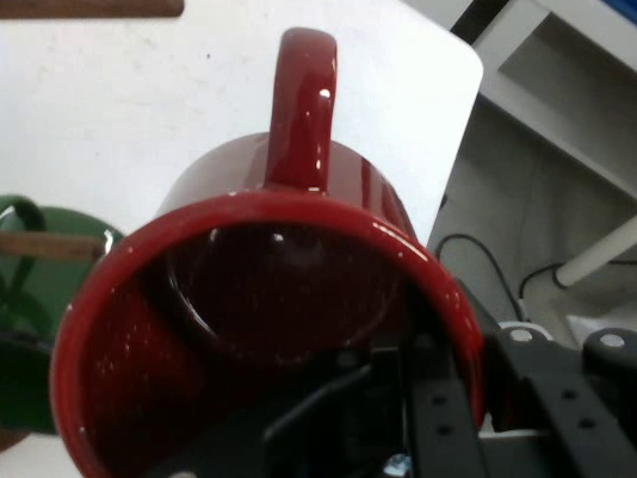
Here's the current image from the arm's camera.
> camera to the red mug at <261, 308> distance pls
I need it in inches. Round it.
9
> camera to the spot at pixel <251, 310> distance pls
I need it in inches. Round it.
9
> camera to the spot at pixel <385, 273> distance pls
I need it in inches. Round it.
9
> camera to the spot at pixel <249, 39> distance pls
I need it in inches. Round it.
24
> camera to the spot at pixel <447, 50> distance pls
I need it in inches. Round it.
28
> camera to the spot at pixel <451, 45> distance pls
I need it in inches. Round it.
28
